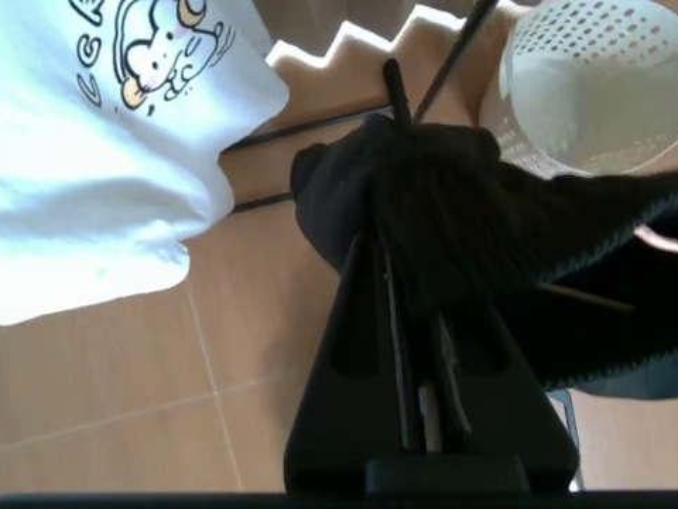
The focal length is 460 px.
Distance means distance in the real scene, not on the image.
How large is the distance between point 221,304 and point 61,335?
1.348ft

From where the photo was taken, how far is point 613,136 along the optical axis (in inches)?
45.31

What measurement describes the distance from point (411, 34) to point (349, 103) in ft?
0.848

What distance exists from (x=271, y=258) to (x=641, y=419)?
1.110 m

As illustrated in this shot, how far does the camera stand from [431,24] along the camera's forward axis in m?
1.254

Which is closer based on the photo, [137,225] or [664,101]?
[137,225]

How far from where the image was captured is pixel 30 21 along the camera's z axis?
0.355m

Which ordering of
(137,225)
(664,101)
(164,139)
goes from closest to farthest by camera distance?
(137,225) → (164,139) → (664,101)

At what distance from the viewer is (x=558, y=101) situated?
126.8cm

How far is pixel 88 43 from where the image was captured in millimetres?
410

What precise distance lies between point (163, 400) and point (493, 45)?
4.298 feet

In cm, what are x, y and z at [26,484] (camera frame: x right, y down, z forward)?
(-79.1, 58.3, 121.1)

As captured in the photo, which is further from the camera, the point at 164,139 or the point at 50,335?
the point at 50,335

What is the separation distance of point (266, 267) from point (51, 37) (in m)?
0.893

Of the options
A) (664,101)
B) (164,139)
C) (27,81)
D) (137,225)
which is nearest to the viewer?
(27,81)

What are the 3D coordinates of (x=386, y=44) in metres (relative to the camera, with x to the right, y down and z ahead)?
(0.132, -0.579, 1.264)

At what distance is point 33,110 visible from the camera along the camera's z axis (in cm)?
38.0

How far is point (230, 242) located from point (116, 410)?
0.517 metres

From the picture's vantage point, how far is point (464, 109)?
127.4 cm

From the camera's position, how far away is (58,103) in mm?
399

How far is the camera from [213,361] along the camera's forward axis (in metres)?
1.221

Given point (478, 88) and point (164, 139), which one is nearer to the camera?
point (164, 139)

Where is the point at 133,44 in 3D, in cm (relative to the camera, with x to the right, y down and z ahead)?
(-20.3, -20.8, 46.8)
